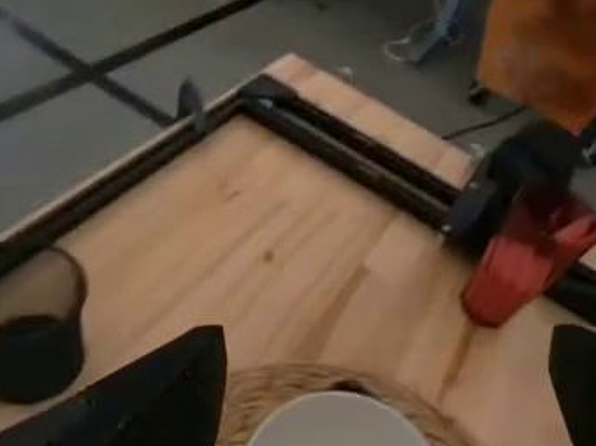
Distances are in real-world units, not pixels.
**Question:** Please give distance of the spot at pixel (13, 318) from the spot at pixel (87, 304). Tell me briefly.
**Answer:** Roughly 0.059 meters.

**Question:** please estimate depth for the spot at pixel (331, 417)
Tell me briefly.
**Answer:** Somewhere near 0.429 meters.

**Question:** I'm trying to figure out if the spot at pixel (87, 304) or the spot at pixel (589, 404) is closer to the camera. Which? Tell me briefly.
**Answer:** the spot at pixel (589, 404)

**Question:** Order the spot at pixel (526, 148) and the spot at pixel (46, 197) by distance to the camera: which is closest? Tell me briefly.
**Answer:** Looks like the spot at pixel (526, 148).

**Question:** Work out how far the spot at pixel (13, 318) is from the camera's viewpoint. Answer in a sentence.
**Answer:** It's about 0.503 meters away.

